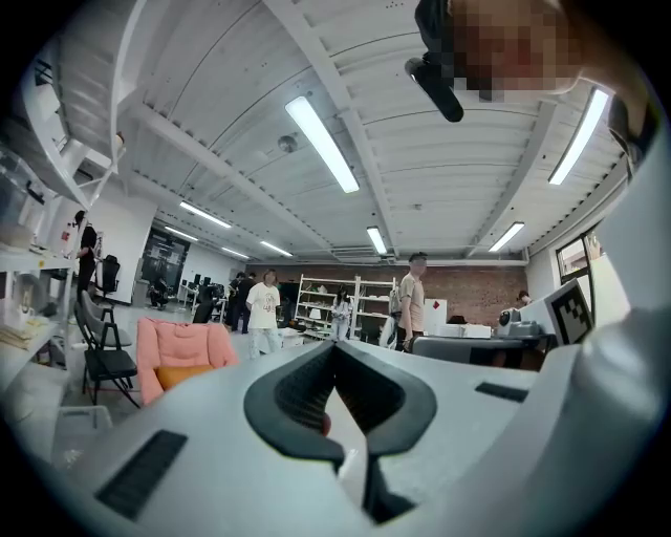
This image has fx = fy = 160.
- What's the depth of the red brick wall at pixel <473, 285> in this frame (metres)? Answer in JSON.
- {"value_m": 3.47}
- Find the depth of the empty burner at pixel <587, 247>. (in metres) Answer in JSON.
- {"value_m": null}
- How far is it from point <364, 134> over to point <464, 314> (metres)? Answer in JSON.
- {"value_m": 4.62}
